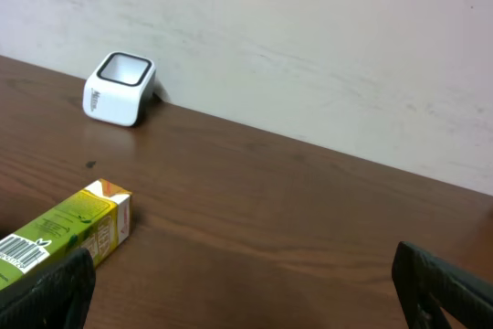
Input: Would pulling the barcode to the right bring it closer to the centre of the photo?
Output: Yes.
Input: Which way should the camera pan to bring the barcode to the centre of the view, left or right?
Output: Left.
